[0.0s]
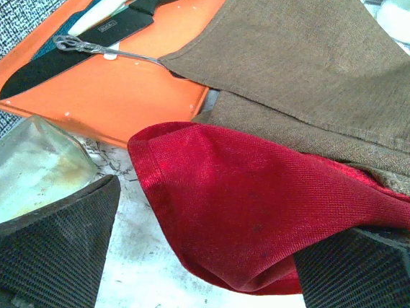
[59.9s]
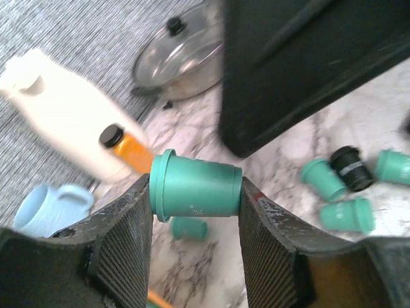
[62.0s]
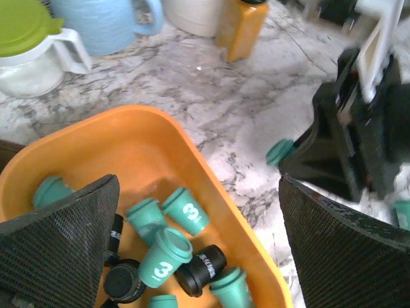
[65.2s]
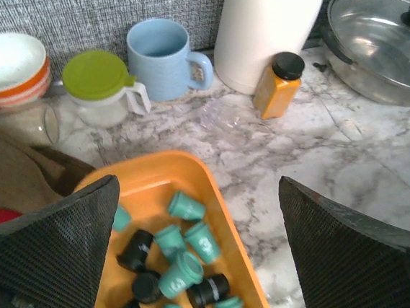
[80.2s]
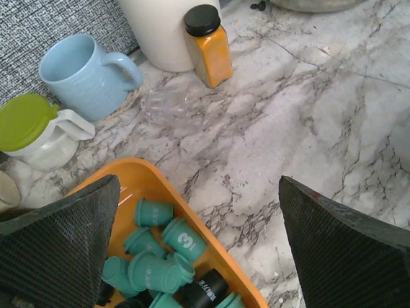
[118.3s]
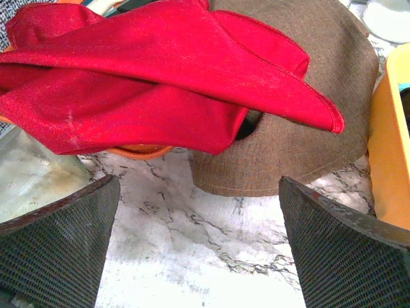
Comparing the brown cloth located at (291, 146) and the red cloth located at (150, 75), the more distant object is the brown cloth.
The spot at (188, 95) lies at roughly 19 cm from the camera.
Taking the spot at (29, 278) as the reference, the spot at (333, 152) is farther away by 18 cm.
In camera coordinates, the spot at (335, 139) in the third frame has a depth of 20 cm.
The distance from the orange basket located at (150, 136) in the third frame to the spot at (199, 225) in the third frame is 10 cm.
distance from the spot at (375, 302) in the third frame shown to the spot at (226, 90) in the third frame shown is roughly 33 cm
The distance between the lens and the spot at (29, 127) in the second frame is 54 cm.
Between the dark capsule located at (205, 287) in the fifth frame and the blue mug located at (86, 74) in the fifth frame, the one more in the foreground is the dark capsule.
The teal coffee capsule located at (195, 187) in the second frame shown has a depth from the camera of 13 cm.
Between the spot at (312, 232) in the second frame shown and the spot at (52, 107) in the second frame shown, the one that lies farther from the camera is the spot at (52, 107) in the second frame shown.
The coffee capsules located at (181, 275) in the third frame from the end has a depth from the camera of 29 cm.
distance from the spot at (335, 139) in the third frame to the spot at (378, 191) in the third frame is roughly 5 cm
